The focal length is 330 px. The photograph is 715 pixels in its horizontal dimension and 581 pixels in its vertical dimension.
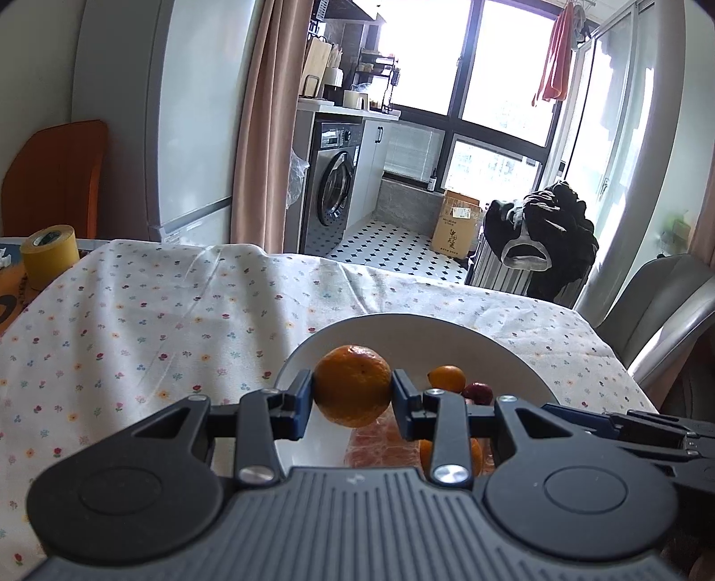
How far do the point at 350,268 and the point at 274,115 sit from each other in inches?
33.21

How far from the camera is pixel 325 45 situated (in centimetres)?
123.0

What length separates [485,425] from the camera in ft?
0.30

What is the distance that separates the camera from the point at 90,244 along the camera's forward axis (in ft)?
1.17

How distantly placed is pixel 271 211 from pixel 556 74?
175.2cm

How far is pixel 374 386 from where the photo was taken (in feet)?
0.42

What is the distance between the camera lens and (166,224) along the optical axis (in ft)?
2.57

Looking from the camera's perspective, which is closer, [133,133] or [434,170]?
[133,133]

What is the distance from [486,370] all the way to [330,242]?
180.3 cm

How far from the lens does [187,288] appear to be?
314 millimetres

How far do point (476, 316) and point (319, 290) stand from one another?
183 mm

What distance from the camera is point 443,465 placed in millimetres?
63

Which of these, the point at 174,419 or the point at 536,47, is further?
the point at 536,47

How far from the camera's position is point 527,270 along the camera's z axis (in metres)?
1.09

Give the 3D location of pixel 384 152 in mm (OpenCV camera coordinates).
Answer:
(242, -1142, 2432)

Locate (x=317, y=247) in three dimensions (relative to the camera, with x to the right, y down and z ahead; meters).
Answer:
(-0.203, -0.285, 1.850)

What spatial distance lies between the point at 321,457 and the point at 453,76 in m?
2.79

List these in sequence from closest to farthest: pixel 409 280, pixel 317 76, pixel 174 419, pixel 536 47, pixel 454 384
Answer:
pixel 174 419, pixel 454 384, pixel 409 280, pixel 317 76, pixel 536 47

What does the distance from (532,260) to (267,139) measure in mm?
976

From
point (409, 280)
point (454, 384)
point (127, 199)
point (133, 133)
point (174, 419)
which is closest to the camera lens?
point (174, 419)

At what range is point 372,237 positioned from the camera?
241.2cm

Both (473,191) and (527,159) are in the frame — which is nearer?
(527,159)

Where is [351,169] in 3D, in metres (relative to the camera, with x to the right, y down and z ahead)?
(-0.014, -0.769, 1.889)
